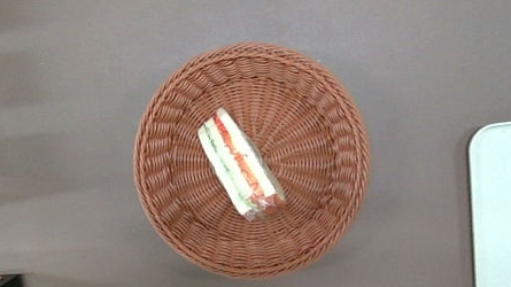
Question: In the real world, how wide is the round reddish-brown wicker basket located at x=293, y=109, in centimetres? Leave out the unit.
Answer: 29

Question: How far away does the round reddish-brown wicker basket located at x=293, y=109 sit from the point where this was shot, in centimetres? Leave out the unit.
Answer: 58

